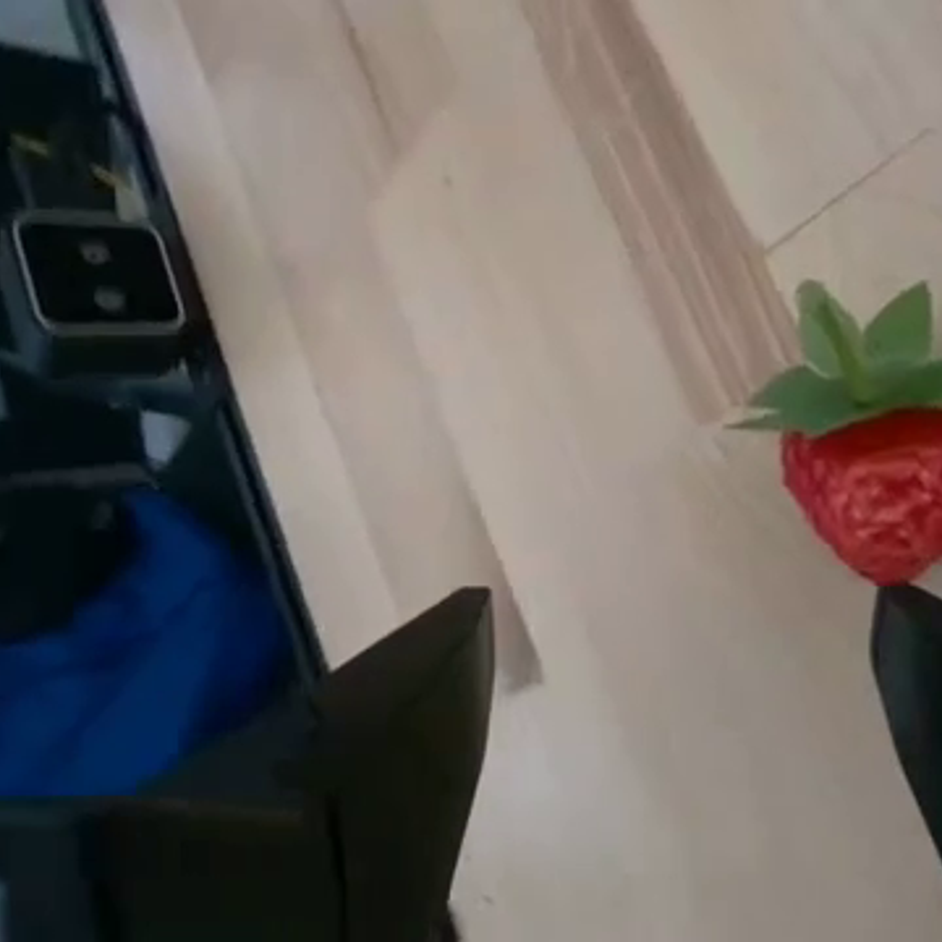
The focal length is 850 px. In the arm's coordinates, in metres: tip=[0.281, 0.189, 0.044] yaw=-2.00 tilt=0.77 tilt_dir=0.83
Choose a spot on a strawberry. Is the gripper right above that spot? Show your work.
Strawberry: at (890, 477)
Where the gripper would land: (852, 554)
Offset right in the picture ≈ 0.018 m
Offset up in the picture ≈ 0.018 m
Picture right, in the arm's axes = (cos(yaw), sin(yaw)) = (cos(-2.00), sin(-2.00)) = (-0.416, -0.909)
Picture up, in the arm's axes = (-sin(yaw), cos(yaw)) = (0.909, -0.416)
Move = offset right * picture right + offset up * picture up = 0.018 * (-0.416, -0.909) + 0.018 * (0.909, -0.416) = (0.009, -0.024) m
Target = tip + move = (0.281, 0.189) + (0.009, -0.024) = (0.290, 0.165) m
Distance to move = sqrt(0.009^2 + (-0.024)^2) = 0.026 m
Lined up (within 0.02 m)? 0.026 >= 0.02, so no
